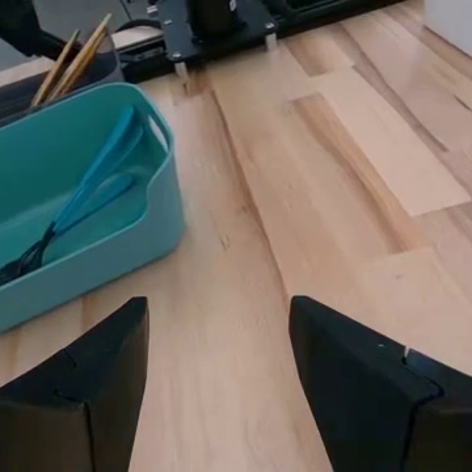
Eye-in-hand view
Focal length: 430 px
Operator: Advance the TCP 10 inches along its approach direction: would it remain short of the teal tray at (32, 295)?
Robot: no
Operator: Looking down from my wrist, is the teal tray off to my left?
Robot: yes
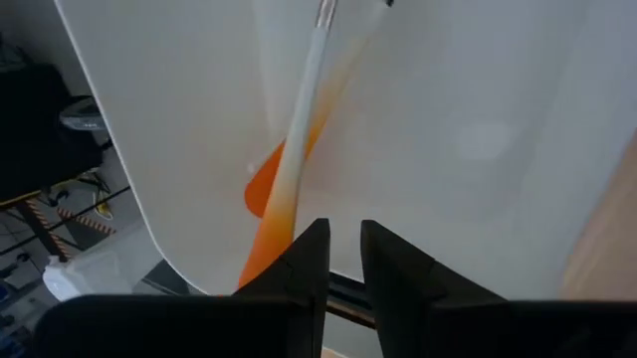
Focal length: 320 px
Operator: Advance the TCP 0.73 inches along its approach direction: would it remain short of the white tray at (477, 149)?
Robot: yes
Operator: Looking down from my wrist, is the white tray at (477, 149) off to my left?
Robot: no
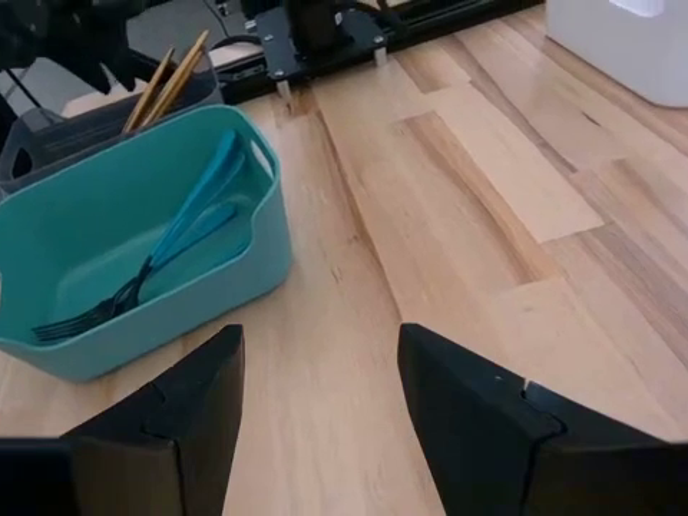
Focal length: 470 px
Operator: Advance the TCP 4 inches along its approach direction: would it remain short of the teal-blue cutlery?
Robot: yes
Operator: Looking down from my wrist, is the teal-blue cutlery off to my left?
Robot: yes
